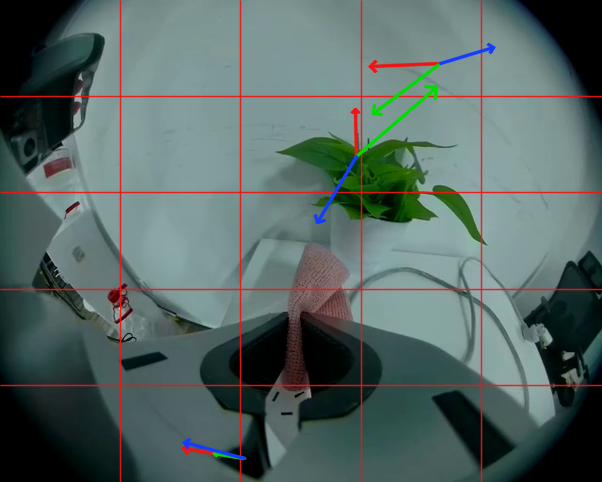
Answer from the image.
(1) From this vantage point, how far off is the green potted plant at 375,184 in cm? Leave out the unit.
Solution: 11.7
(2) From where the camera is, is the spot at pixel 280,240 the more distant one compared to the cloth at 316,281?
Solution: yes
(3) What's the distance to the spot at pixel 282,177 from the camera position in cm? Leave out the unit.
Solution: 21.2
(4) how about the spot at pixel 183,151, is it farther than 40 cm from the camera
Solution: no
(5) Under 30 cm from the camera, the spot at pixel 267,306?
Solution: yes
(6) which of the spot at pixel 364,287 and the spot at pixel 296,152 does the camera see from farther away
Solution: spot at pixel 364,287
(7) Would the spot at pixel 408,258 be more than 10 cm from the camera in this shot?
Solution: yes
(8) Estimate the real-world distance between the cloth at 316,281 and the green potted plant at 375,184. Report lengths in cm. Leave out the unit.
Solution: 10.2
